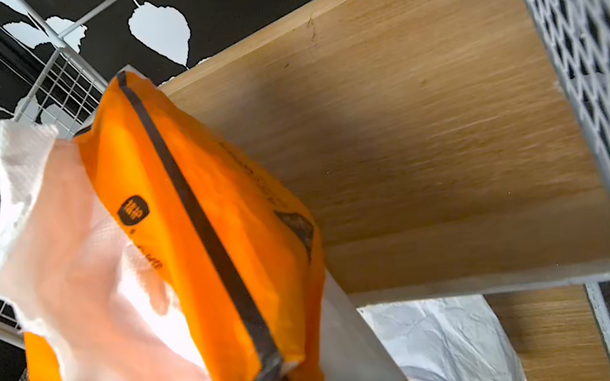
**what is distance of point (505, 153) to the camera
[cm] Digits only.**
15.6

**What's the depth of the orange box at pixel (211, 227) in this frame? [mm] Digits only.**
95

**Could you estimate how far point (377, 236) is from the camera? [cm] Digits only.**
16.5

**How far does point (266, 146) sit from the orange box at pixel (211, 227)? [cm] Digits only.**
13.3

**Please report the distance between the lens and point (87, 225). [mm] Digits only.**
111

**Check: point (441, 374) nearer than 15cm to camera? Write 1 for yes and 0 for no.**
0

